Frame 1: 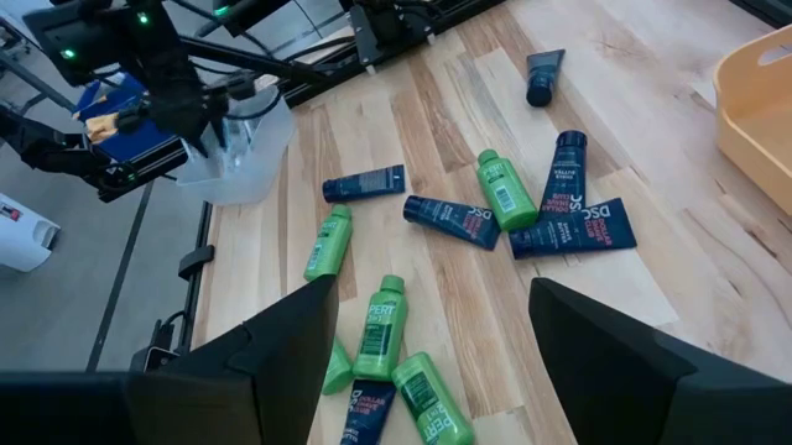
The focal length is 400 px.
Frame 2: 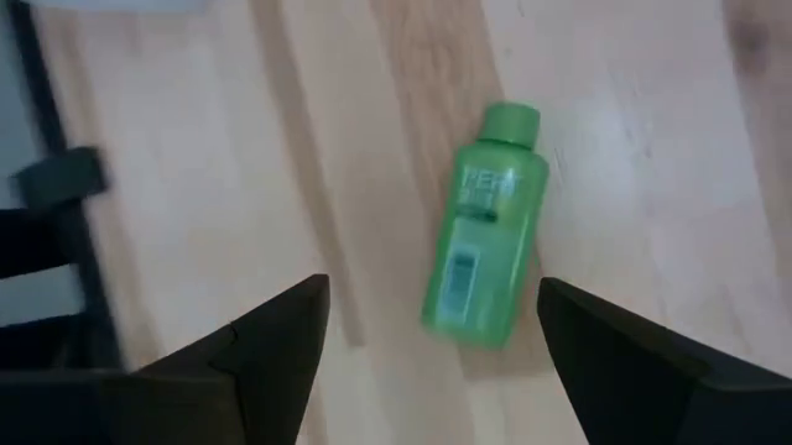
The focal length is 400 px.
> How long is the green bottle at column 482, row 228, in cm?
~9.5 centimeters
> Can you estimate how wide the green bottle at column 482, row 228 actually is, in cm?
~3.6 centimeters
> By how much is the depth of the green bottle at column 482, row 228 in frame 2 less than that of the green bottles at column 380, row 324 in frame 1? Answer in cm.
22.0 centimeters
